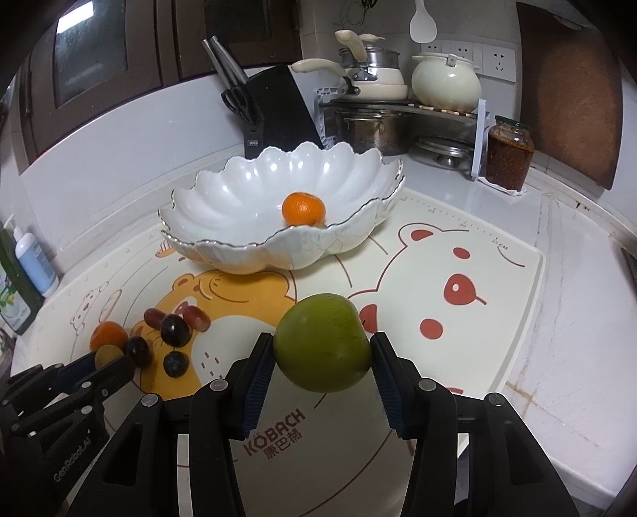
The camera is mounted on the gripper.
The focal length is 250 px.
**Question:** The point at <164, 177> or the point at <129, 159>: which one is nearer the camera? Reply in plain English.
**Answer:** The point at <129, 159>, it seems.

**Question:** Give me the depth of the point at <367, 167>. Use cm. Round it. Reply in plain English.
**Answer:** About 31cm.

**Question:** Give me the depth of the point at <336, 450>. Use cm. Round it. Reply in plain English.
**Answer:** 12cm.

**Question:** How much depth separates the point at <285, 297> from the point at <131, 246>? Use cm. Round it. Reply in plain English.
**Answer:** The point at <131, 246> is 11cm farther back.

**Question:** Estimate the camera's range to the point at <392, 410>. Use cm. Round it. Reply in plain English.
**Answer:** 7cm or so.

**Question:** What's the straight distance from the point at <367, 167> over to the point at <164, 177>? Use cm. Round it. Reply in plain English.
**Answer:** 41cm

